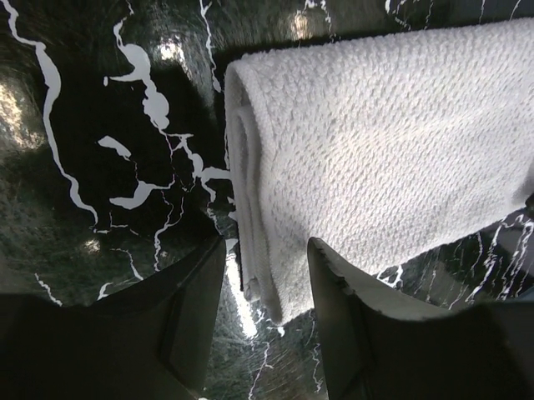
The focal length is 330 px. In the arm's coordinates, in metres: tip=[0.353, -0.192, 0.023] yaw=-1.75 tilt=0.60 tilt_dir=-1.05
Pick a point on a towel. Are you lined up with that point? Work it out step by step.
Towel: at (385, 147)
Going straight down, the gripper lands at: (264, 245)
Offset right in the image ≈ 0.052 m
Offset up in the image ≈ 0.043 m
Image right, in the arm's axes = (cos(yaw), sin(yaw)) = (cos(-1.75), sin(-1.75)) = (-0.178, -0.984)
Image up, in the arm's axes = (-sin(yaw), cos(yaw)) = (0.984, -0.178)
Move = offset right * image right + offset up * image up = 0.052 * (-0.178, -0.984) + 0.043 * (0.984, -0.178) = (0.033, -0.059) m
Target = tip + move = (0.353, -0.192) + (0.033, -0.059) = (0.386, -0.251) m
Distance to move = sqrt(0.033^2 + (-0.059)^2) = 0.068 m
Lined up (within 0.02 m)? 0.068 >= 0.02, so no
